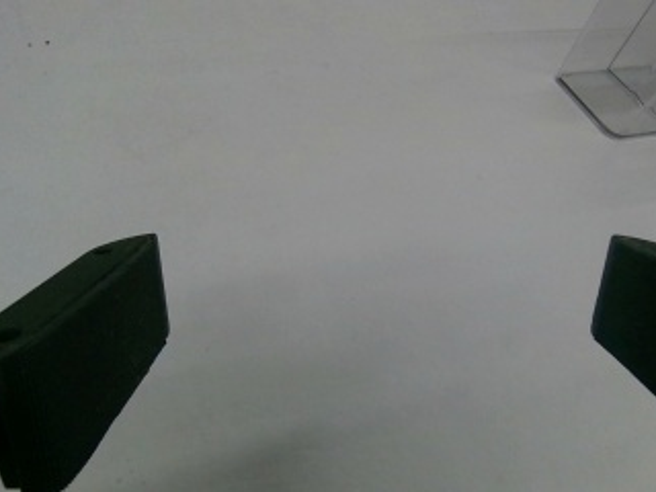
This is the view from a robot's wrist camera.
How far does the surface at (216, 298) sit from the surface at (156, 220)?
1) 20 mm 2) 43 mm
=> 2)
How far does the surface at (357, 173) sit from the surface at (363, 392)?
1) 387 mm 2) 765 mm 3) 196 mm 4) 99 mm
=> 4)
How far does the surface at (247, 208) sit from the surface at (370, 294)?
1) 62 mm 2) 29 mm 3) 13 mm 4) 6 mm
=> 1)
